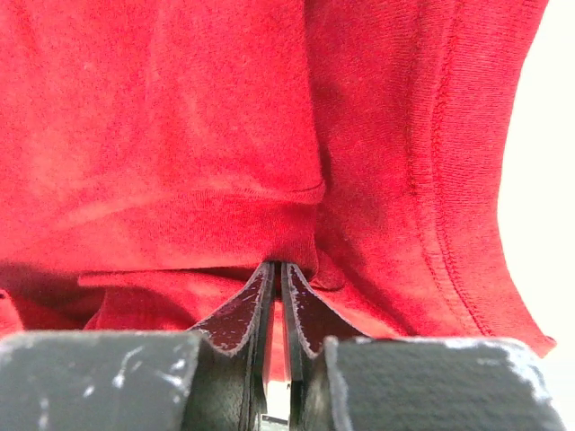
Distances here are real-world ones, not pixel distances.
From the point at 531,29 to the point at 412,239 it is 6.5 cm.
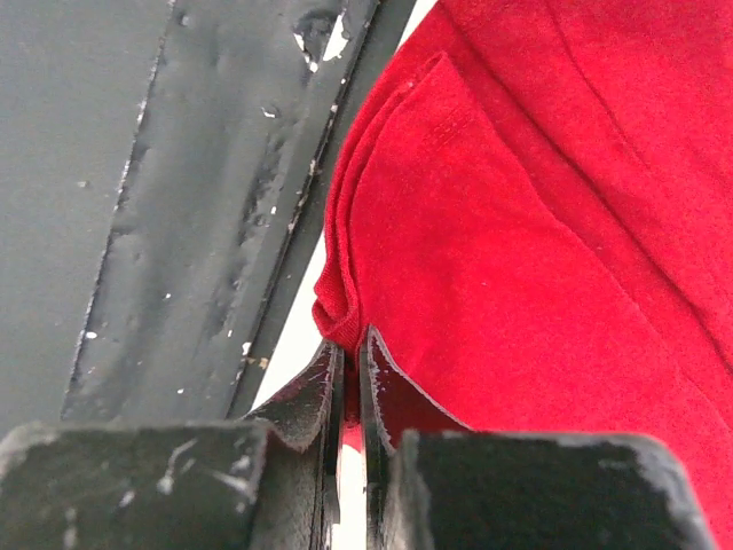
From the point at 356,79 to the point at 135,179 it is 8.7 cm.
